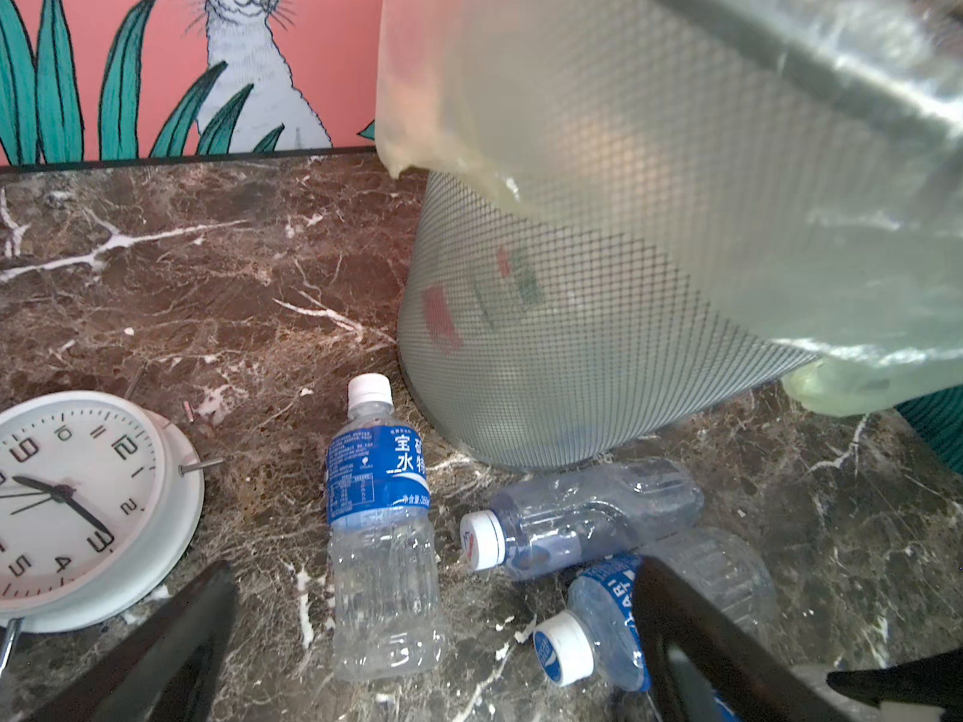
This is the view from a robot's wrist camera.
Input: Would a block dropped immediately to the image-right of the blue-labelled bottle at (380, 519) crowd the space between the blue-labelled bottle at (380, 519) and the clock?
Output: No
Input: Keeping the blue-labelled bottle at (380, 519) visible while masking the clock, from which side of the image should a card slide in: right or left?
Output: Left
